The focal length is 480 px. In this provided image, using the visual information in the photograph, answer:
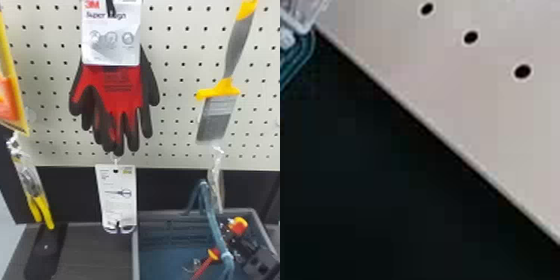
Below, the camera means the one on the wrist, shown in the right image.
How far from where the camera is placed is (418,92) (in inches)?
8.76

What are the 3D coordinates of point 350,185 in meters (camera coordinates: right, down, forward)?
(-0.036, 0.023, 0.242)

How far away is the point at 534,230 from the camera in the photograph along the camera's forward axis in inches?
8.01

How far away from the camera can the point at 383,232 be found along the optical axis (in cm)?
22.7

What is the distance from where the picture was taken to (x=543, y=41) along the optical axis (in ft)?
0.680

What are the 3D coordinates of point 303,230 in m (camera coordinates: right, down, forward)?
(-0.061, 0.047, 0.243)

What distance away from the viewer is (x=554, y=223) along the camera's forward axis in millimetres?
178

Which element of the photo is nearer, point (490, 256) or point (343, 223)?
point (490, 256)

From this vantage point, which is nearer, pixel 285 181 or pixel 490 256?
pixel 490 256

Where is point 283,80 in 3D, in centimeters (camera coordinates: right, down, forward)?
(-8.1, -3.5, 27.7)

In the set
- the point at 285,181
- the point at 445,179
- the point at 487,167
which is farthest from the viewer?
the point at 285,181

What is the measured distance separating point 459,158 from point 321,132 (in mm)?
80

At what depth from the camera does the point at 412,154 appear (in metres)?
0.235

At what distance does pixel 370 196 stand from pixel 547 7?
11.5 cm

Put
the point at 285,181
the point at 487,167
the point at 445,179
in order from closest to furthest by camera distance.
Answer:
1. the point at 487,167
2. the point at 445,179
3. the point at 285,181

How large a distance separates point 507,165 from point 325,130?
4.28 inches

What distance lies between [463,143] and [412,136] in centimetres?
4.1

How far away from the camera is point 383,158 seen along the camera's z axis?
240mm

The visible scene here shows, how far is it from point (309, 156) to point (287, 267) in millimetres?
60

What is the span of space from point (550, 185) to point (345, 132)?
11.2 centimetres

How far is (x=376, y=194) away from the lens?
235mm

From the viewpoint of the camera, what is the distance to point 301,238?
0.242 metres

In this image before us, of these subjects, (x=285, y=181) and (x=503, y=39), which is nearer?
(x=503, y=39)
